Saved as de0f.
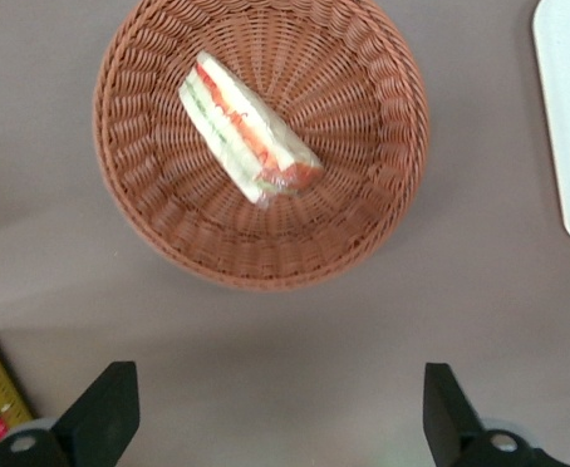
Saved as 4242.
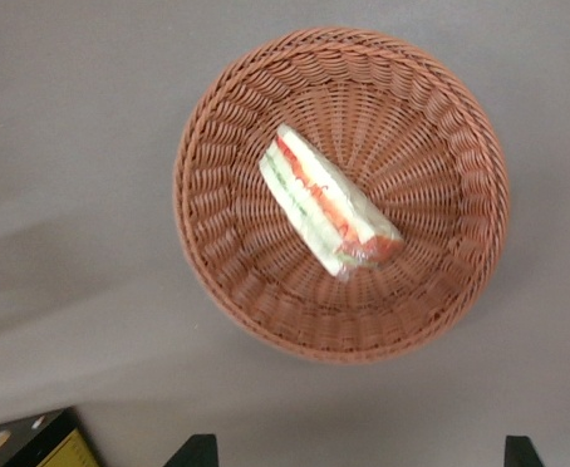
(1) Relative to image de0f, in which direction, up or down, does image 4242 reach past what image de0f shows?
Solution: up
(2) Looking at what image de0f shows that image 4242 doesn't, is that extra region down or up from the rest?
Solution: down
